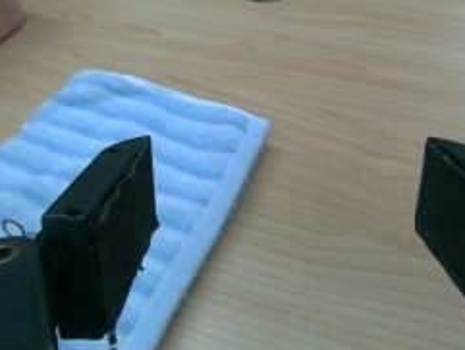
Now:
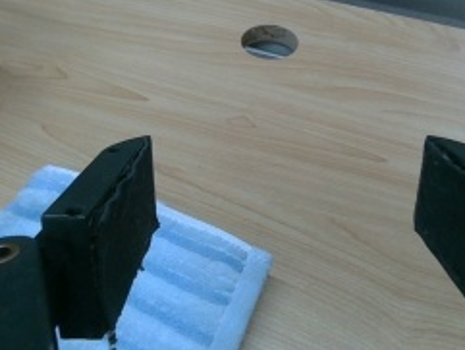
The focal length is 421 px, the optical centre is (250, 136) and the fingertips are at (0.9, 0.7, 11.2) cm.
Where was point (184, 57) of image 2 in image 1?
[191, 3]
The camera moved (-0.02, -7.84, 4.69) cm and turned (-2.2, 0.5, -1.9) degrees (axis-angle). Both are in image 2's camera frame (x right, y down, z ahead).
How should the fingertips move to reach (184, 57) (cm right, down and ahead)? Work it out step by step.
Same point in image 1: (191, 3)
Lens distortion: small
Corrected for the turn = (191, 3) rotated by (2.2, -0.5, 1.9) degrees = (191, -17)
Parallax in y = -17 - 57 = -74 px
Pixels from centre = -17 - 136 = -153 px
Depth = (focal length * move down - pixels from centre * move ahead) / parallax = (421 * (-7.84) - (-153) * 4.69) / (-74) = (-3300.64 - (-717.57)) / (-74) = -2583.07 / (-74) = 34.9 cm
Right of the camera = (x - centre x) * depth / focal length = (184 - 250) * 34.9 / 421 = -5.5 cm
Down from the camera = (y - centre y) * depth / focal length = (57 - 136) * 34.9 / 421 = -6.5 cm
Offset = (right, down, depth) - fingertips = (-5.5, -6.5, 34.9) - (0.9, 0.7, 11.2) = (-6.4, -7.2, 23.7) cm
If I closed now, would that point be between the fingertips? no
